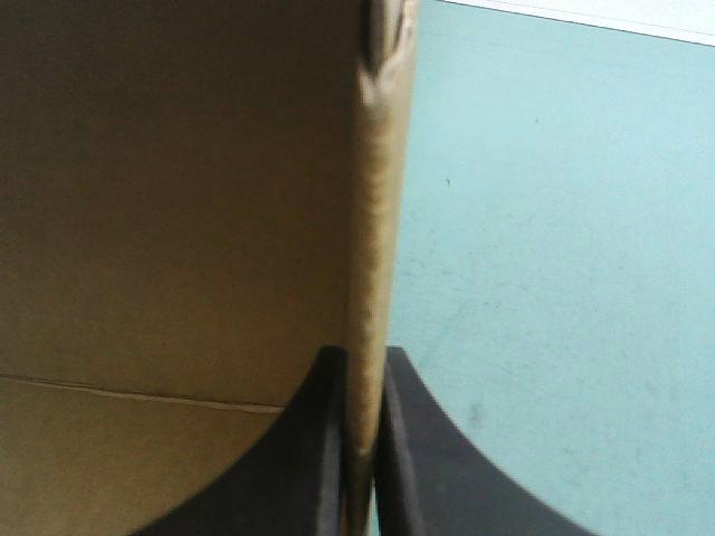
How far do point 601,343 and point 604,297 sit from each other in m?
0.028

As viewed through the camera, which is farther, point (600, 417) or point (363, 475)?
point (600, 417)

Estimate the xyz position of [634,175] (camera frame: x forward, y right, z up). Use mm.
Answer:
(341, 170, 41)

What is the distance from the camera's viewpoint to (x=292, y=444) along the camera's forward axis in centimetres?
8.0

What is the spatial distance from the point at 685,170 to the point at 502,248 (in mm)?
140

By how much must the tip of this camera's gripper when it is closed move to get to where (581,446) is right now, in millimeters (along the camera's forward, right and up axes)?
(112, 93, -54)

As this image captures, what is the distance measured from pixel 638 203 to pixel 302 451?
1.005ft

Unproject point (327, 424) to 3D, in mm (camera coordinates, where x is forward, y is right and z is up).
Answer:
(86, -4, -28)

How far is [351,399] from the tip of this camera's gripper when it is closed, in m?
0.033

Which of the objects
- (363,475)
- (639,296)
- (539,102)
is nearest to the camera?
(363,475)

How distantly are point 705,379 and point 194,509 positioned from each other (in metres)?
0.265

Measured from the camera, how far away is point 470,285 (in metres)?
0.285

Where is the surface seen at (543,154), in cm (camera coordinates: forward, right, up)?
(35.1, 11.8, 5.5)

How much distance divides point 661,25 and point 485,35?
147mm

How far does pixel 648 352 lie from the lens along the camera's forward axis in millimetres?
264

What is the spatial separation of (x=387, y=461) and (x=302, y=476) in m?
0.019

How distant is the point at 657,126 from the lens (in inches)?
14.62

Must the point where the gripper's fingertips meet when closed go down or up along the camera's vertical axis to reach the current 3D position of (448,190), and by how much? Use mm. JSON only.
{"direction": "up", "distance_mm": 63}

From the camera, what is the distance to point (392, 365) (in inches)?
4.15

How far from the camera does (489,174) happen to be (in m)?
0.339

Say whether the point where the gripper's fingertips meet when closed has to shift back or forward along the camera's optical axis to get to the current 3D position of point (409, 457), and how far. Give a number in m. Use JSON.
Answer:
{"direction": "back", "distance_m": 0.045}

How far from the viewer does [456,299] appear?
280 mm

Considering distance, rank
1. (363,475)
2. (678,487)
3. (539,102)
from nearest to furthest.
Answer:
(363,475) < (678,487) < (539,102)

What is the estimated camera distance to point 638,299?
0.928ft

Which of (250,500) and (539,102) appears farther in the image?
(539,102)

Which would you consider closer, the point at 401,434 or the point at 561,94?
the point at 401,434

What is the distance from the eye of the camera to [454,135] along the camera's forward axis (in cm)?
36.0
